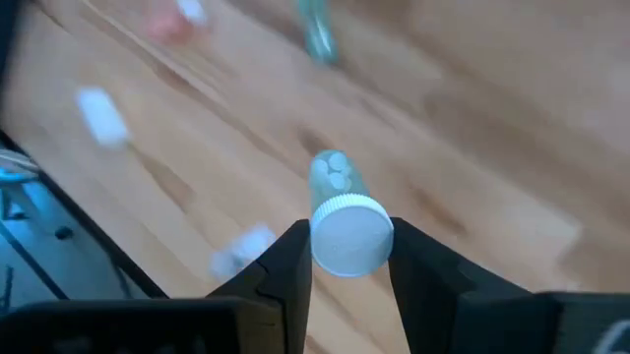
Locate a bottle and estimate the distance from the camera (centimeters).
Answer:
(339, 212), 9.2 centimeters

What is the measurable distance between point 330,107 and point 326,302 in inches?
7.07

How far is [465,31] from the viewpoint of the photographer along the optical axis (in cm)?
23.9

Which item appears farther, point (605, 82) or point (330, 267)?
point (605, 82)

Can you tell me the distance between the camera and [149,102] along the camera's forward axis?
1.160ft

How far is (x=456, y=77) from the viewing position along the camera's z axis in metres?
0.24

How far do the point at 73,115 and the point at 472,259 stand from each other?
0.48 m

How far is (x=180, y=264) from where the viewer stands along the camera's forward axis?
0.36 meters

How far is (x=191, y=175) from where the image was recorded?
0.34m

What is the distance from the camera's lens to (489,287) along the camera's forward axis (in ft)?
0.20

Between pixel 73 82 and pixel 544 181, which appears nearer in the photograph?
pixel 544 181

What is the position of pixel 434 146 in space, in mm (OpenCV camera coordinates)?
(91, -25, 253)

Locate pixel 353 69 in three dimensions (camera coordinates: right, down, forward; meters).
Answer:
(0.028, -0.093, 0.270)

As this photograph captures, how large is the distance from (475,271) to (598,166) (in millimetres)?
220

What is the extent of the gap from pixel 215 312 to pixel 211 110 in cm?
31.9

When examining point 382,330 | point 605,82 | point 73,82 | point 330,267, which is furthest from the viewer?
point 73,82

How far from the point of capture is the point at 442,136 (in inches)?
9.88

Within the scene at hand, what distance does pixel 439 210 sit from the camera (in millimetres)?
256
